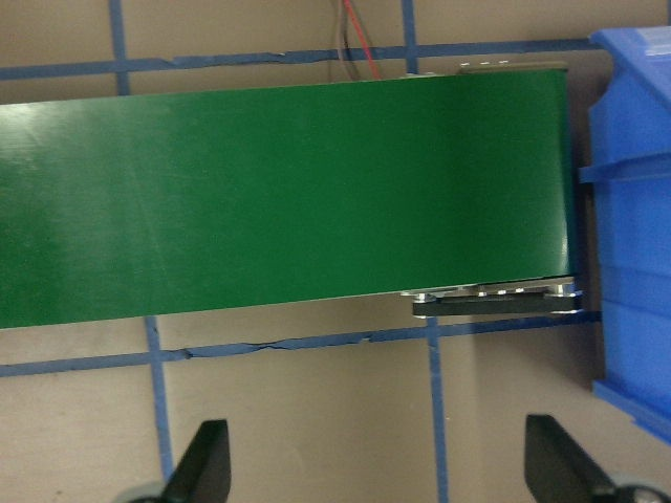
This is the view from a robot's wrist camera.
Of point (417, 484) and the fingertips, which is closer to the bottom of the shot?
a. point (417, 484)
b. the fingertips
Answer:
a. point (417, 484)
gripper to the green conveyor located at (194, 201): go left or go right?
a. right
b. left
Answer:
b. left
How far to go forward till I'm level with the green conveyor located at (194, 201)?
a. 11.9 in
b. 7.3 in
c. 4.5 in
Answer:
b. 7.3 in
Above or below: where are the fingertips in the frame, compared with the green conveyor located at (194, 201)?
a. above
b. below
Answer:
b. below
